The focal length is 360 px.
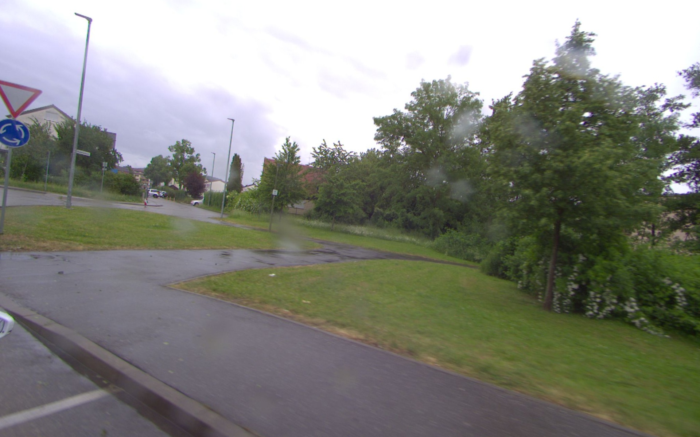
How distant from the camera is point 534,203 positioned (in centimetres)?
792

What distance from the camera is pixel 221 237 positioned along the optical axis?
1465 cm

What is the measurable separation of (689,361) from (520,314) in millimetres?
2859

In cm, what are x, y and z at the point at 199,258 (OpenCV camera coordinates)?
(-402, 77, 952)

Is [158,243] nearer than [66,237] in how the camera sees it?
No

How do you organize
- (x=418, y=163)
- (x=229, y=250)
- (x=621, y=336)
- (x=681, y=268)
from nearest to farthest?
(x=621, y=336) < (x=681, y=268) < (x=229, y=250) < (x=418, y=163)

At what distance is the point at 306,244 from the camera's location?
58.3ft

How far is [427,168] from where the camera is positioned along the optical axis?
39.9 m

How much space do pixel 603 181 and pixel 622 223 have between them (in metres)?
1.07

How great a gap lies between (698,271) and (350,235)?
23.0 metres

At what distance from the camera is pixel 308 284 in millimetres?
7622

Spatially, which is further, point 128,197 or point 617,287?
point 128,197

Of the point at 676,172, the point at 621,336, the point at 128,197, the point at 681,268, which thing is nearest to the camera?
the point at 621,336

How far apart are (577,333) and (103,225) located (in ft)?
46.2

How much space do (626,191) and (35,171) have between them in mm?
43663

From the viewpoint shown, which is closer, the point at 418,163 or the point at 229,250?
the point at 229,250

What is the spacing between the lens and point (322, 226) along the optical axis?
33015mm

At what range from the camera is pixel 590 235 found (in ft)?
29.6

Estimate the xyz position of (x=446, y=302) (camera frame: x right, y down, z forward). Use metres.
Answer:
(2.12, 1.59, 7.99)

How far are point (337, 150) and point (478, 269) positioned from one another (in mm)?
32383

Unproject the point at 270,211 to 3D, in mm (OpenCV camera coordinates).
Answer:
(-9212, -1817, 40712)

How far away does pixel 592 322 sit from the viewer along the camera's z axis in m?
8.58

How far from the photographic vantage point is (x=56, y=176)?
4335 cm
